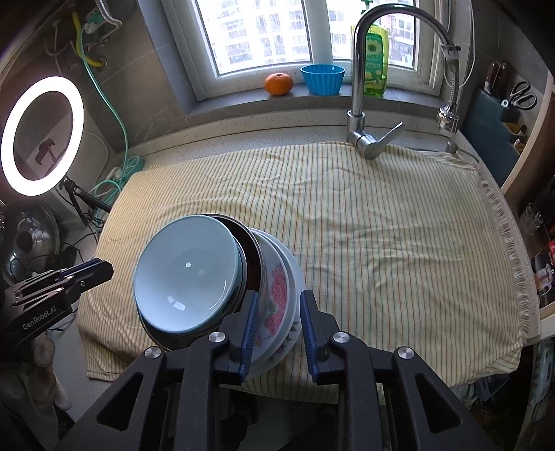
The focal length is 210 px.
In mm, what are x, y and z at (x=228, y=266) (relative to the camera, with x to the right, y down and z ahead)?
(-41, 20, 168)

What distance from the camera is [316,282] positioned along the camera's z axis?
10.71 inches

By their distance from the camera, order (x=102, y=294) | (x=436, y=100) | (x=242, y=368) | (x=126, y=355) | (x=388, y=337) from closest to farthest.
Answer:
(x=242, y=368) → (x=388, y=337) → (x=126, y=355) → (x=102, y=294) → (x=436, y=100)

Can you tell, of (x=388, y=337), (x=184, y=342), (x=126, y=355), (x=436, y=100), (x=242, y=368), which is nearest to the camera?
(x=242, y=368)

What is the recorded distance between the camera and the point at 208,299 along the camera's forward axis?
163 millimetres

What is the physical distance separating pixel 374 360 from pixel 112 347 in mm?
410

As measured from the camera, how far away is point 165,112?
18.90 inches

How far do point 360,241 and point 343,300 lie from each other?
0.293ft

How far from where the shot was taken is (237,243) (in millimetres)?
183

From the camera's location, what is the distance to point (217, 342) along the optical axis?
0.075 metres

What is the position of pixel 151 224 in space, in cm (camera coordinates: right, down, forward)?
(-24.9, -3.3, 36.7)

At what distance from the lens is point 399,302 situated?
0.240 metres

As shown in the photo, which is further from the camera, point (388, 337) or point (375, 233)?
point (375, 233)

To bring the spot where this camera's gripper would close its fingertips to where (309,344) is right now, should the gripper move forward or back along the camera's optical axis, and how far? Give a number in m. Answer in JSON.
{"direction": "back", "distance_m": 0.047}

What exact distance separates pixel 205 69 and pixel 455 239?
2.479 feet

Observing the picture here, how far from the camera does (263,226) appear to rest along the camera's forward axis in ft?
1.058

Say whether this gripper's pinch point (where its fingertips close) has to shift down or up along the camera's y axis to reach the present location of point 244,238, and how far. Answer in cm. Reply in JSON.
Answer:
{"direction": "up", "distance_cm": 4.0}

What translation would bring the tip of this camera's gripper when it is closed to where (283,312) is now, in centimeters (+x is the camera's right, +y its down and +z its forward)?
(0.3, 3.3, 7.5)

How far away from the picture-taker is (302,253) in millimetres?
297

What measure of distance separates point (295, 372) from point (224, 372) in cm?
19.2

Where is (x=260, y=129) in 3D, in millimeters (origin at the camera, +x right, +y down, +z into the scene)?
(-50, -307, 532)

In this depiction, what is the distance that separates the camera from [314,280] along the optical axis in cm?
27.4

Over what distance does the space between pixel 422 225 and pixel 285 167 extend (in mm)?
264

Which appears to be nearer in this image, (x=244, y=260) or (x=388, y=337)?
(x=244, y=260)

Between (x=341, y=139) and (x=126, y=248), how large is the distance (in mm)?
544

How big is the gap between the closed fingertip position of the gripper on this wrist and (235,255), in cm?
5.8

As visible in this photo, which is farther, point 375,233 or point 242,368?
point 375,233
